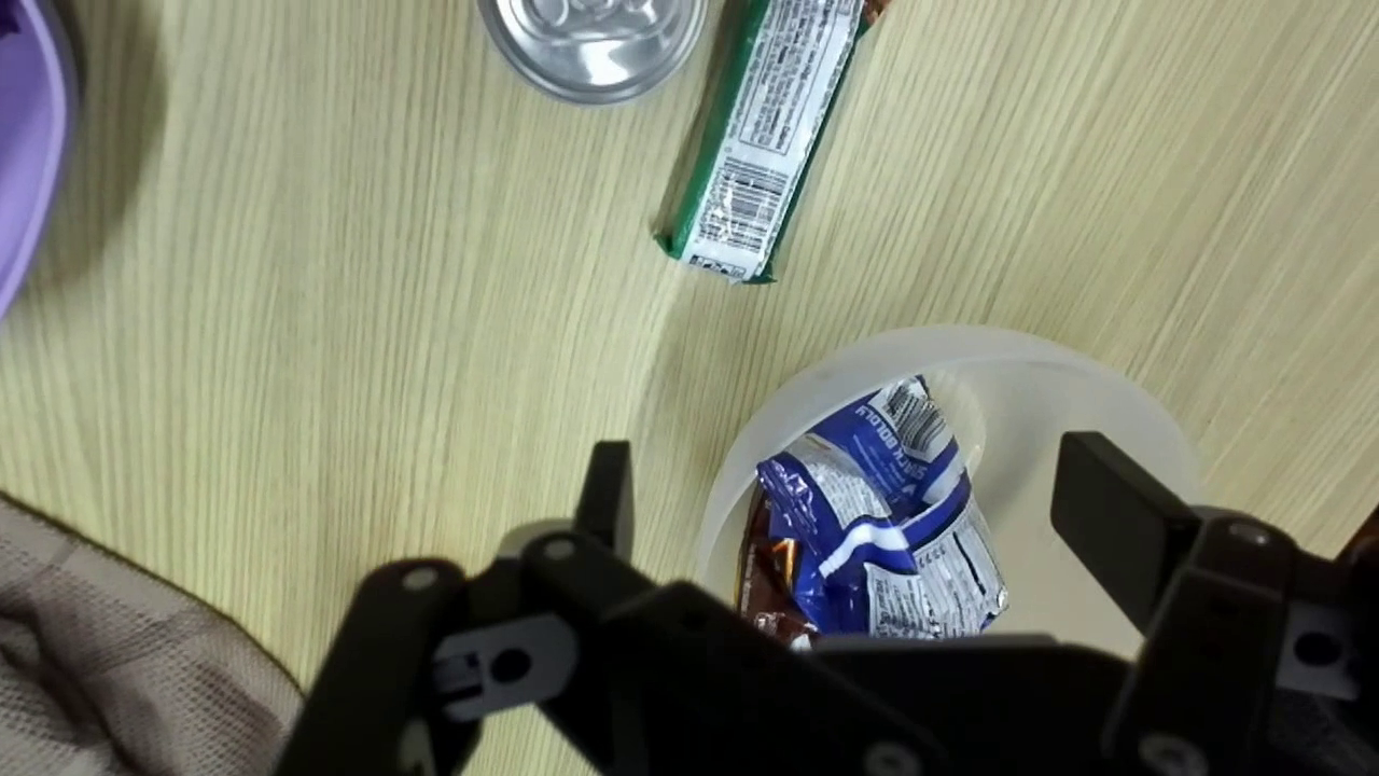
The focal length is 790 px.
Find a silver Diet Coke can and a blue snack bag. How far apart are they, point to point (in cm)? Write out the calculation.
Silver Diet Coke can: at (596, 50), depth ≈ 18.7 cm
Blue snack bag: at (864, 483), depth ≈ 27.2 cm
Gap across the image ≈ 14.1 cm
Depth gap = 27.2 - 18.7 = 8.5 cm
Distance = sqrt(gap across the image^2 + depth gap^2) = sqrt(14.1^2 + 8.5^2) = 16.5 cm
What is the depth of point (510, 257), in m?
0.32
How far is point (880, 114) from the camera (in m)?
0.30
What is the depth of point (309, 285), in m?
0.31
